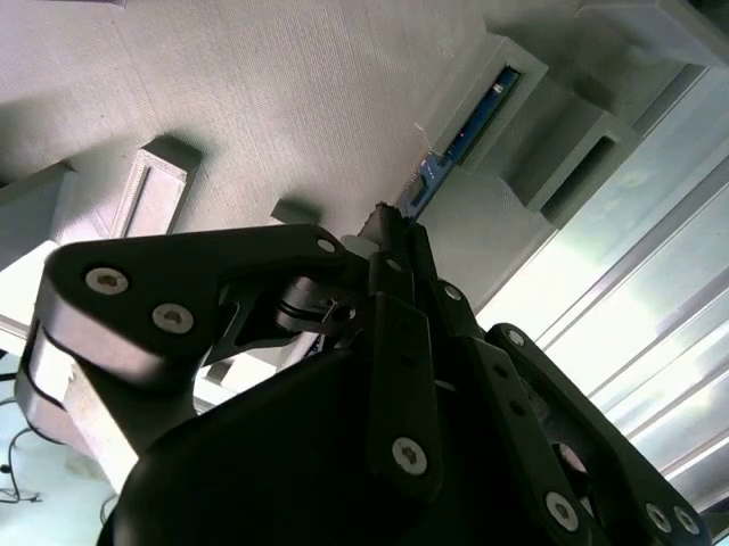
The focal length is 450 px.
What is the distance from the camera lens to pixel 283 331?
114 millimetres

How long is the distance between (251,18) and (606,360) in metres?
0.20

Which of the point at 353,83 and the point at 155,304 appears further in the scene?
the point at 353,83

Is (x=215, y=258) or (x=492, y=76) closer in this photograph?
(x=215, y=258)

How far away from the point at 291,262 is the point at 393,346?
0.107 feet

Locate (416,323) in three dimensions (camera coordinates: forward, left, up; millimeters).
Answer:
(99, -12, -12)

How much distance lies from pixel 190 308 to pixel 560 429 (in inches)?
3.39

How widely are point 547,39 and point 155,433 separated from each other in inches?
5.81

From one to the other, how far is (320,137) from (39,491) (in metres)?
1.87

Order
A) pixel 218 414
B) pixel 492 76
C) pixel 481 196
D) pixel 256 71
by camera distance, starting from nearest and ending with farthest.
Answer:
pixel 218 414 → pixel 492 76 → pixel 256 71 → pixel 481 196

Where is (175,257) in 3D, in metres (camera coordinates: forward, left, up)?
(0.087, 0.036, 0.002)

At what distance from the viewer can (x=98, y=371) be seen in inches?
2.82

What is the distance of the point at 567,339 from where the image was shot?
0.664 feet

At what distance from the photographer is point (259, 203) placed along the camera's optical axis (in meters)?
0.17

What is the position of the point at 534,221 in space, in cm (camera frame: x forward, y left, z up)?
(16.8, -6.4, 1.8)

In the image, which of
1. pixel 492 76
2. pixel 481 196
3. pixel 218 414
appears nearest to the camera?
pixel 218 414

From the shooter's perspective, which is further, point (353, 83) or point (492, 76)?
point (353, 83)

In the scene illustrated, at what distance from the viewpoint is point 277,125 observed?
0.500 feet

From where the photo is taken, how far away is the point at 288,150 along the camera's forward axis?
15.7 centimetres

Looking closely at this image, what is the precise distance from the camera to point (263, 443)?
6.5cm

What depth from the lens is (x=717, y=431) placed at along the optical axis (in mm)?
229

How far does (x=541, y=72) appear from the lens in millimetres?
120

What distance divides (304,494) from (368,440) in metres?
0.01
